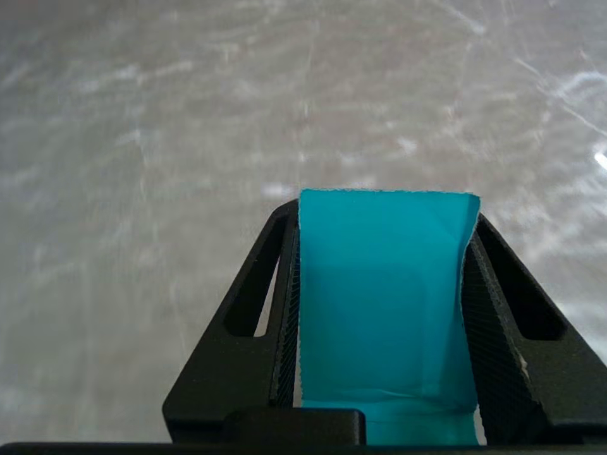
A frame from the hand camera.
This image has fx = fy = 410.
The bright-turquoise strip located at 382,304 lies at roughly 105 millimeters from the camera.
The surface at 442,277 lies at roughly 103 millimeters from the camera.
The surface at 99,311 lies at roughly 180 millimeters from the camera.
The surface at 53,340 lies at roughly 175 millimeters from the camera.
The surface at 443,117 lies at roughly 221 millimeters from the camera.
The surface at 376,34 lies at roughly 285 millimeters from the camera.
